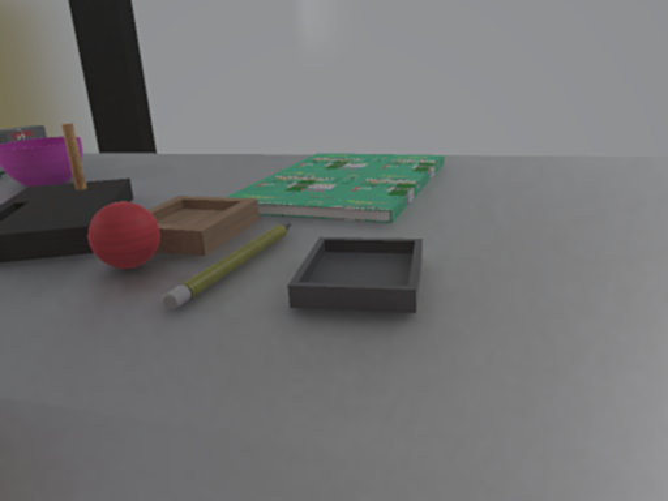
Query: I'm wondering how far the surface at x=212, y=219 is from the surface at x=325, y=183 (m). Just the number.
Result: 0.140
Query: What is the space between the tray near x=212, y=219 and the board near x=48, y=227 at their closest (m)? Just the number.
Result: 0.013
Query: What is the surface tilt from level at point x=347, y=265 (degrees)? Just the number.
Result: 0
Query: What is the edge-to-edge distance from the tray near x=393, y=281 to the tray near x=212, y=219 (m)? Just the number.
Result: 0.072
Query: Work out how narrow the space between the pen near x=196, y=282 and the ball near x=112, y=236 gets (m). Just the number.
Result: 0.042
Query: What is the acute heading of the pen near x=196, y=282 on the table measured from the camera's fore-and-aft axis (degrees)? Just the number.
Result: 24
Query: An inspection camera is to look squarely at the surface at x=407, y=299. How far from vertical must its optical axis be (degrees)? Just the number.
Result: 90
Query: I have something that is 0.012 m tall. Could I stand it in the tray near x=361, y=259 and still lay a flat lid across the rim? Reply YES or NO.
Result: NO
